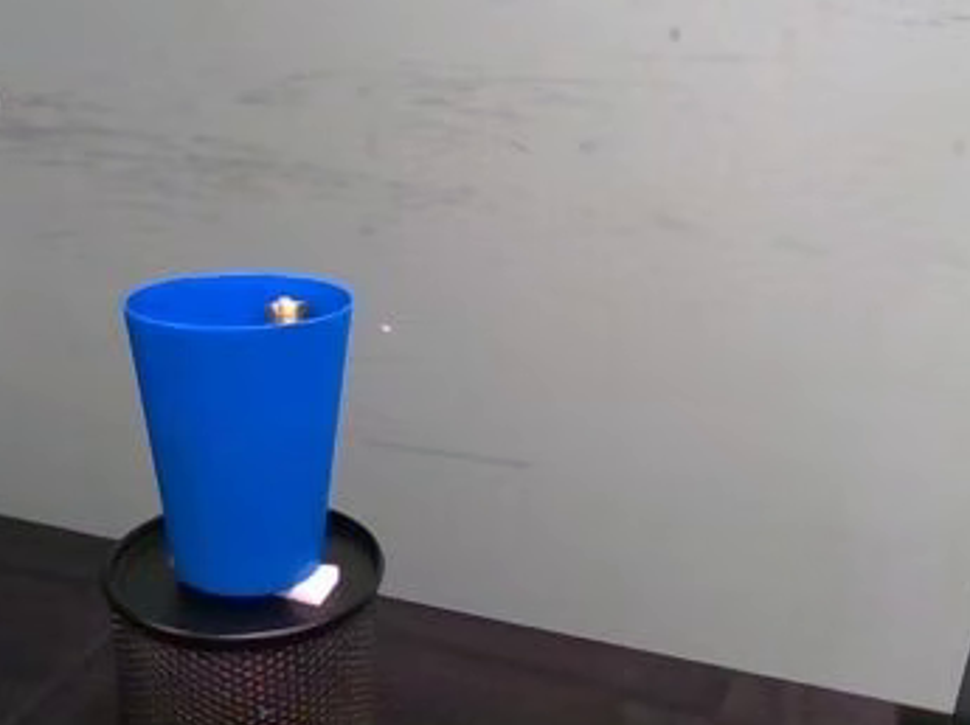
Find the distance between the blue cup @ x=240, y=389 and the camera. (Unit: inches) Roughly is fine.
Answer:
It's 11 inches away.
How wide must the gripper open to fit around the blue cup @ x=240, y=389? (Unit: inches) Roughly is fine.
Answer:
Probably around 2 inches.
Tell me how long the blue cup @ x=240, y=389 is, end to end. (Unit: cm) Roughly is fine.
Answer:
9 centimetres, roughly.
